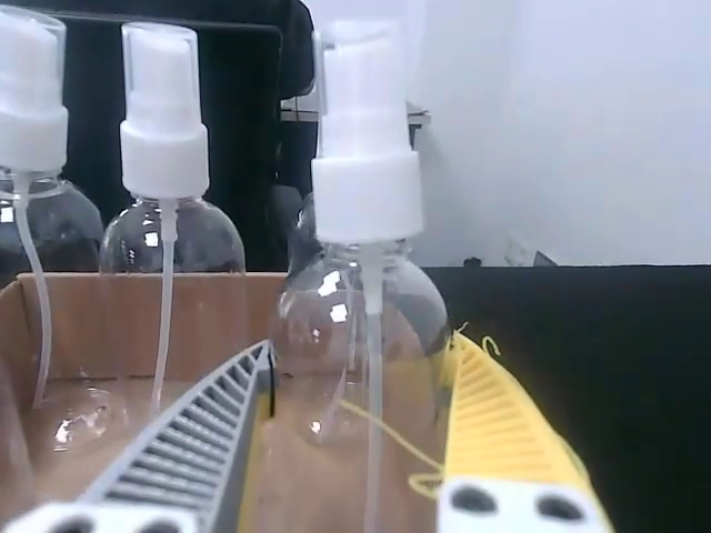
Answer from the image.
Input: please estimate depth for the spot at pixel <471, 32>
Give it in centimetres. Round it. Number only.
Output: 152
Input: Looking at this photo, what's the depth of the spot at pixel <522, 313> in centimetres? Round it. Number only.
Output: 34
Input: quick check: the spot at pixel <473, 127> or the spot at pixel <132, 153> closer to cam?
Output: spot at pixel <132, 153>
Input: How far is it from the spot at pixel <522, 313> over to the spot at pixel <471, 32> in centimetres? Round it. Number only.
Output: 141
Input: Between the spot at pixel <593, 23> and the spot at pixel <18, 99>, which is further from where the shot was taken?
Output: spot at pixel <593, 23>
